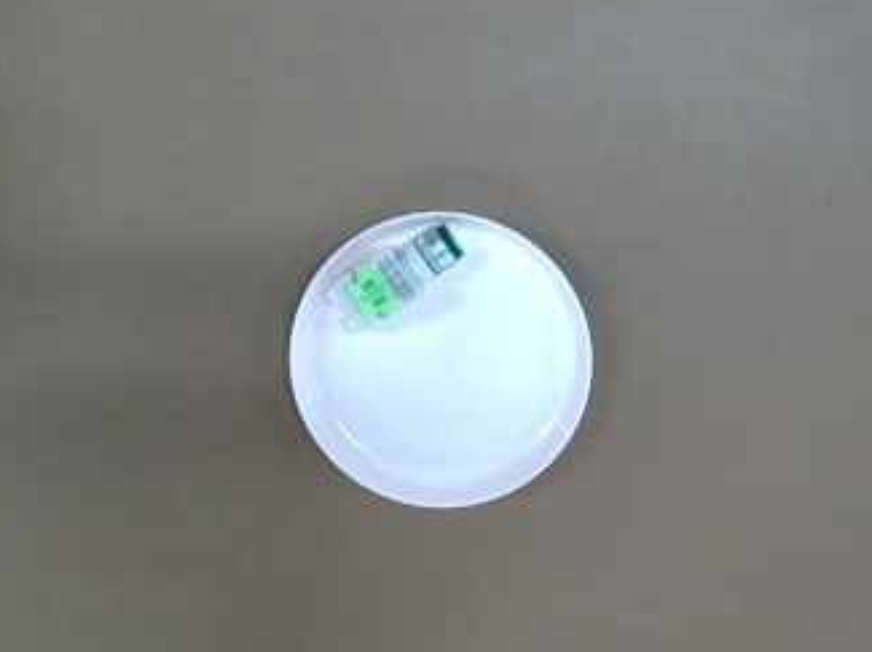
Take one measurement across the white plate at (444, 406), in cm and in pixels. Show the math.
Physical span ≈ 18.4 cm
Edges: (291, 359), (591, 359)
Span in the image = 591 - 291 = 300 px
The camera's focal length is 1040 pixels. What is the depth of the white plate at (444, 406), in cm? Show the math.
Depth = focal length * physical span / span in the image = 1040 * 18.4 / 300 = 63.8 cm
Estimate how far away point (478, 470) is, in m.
0.656
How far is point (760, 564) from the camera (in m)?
0.678
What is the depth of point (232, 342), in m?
0.648
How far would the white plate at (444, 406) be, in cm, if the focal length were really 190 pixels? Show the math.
Depth = focal length * physical span / span in the image = 190 * 18.4 / 300 = 11.7 cm
